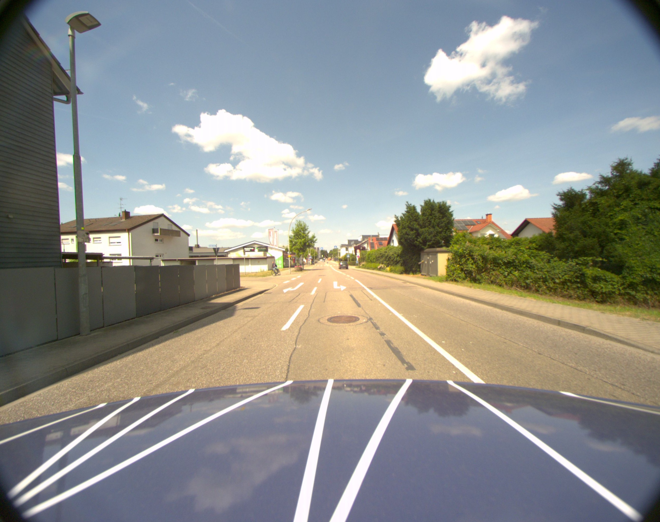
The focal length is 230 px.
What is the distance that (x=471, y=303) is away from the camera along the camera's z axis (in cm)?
845

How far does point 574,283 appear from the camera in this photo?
39.7 ft

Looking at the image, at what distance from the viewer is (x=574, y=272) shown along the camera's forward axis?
39.3 ft

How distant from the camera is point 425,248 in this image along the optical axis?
18674mm

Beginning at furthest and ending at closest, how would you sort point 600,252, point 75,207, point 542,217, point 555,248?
1. point 542,217
2. point 555,248
3. point 600,252
4. point 75,207

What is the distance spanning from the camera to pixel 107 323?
5.58 m

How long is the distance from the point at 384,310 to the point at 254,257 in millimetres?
32075

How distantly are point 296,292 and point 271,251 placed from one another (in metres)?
40.3

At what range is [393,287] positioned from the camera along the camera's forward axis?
14008mm

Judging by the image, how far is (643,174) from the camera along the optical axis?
578 inches

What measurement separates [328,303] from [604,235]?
1502 cm

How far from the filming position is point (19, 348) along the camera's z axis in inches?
158

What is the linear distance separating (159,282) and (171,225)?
4412cm

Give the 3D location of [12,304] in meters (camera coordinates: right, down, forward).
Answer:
(-5.43, 0.70, 3.94)

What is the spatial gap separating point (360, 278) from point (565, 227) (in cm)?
1357

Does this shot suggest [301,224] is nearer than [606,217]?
No

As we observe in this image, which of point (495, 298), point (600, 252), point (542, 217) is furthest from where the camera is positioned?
point (542, 217)

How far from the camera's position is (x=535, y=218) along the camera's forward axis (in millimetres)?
37939

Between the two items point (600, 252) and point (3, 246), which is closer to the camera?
point (3, 246)

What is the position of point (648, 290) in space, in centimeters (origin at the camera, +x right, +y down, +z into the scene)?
(1553, 132, 1133)

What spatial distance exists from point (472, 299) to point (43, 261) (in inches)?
544

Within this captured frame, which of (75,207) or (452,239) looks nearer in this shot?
(75,207)

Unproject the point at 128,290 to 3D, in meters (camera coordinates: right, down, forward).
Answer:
(-5.40, 0.72, 6.18)
